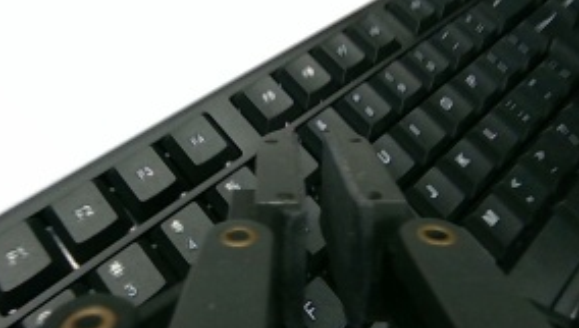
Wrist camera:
Give the depth of point (439, 155) relative to the camera. Reply in plain English. Answer: In camera coordinates, point (439, 155) has a depth of 16.5 cm.
what is distance of point (160, 72) to the camera
Reply in plain English. Answer: The depth of point (160, 72) is 16.5 cm.
Determine whether point (54, 196) is positioned at a distance of less than 5.1 cm from the camera. (yes/no) Answer: No.
Checking: how far is point (13, 159) from my camera right now? Reply in plain English. Answer: The z-distance from the camera to point (13, 159) is 13.7 cm.
Which is nearer to the camera, would you say: point (394, 235) or point (288, 35)? Reply in plain English. Answer: The nearer to the camera, of point (394, 235) and point (288, 35), is point (394, 235).
Depth to point (545, 190), please. Reply in plain English. Answer: Along the camera's viewing axis, point (545, 190) is 16.4 cm out.
